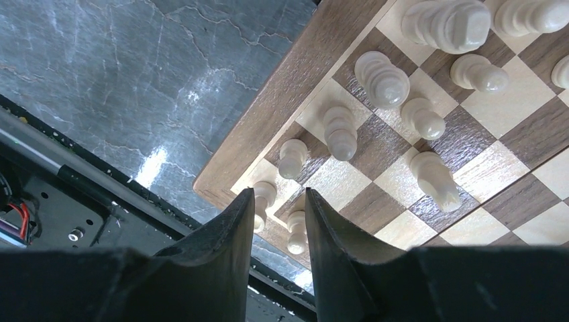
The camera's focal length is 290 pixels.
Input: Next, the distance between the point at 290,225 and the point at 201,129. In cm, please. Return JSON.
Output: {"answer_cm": 8.9}
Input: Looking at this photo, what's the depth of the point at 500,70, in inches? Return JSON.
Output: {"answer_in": 4.5}
